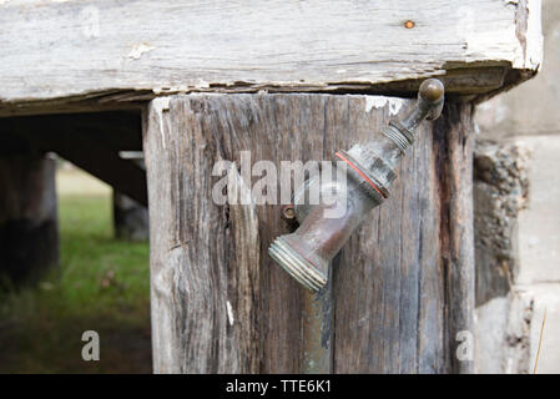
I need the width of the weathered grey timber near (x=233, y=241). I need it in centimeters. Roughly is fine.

17 centimeters

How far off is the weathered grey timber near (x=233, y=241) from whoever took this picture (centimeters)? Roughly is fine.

40 centimeters

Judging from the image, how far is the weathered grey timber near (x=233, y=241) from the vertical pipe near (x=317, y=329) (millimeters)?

62 millimeters

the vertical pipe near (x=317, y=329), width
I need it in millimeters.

15 millimeters

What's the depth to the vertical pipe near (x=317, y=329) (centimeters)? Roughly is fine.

40 centimeters

